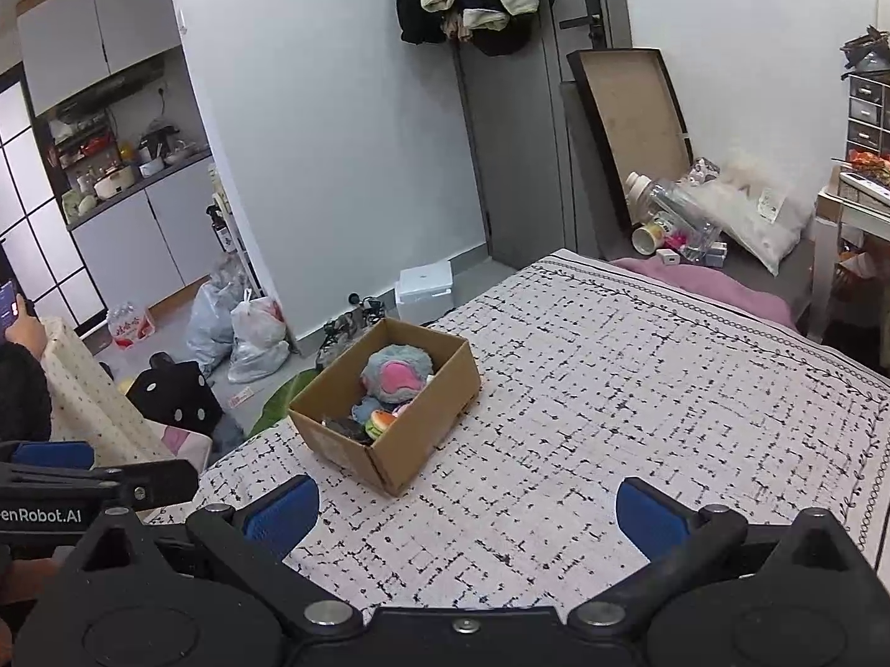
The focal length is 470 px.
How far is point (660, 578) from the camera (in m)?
0.06
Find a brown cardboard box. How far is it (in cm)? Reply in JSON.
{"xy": [388, 464], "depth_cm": 48.6}
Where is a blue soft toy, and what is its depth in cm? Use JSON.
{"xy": [395, 374], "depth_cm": 58.8}
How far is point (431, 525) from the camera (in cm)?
47.9
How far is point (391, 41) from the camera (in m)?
1.29
